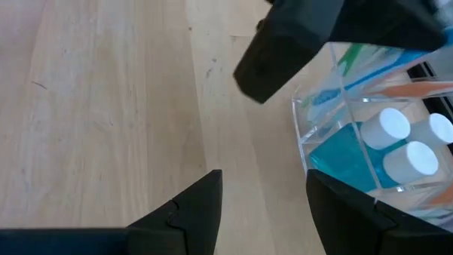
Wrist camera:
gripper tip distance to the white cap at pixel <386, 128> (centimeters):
9
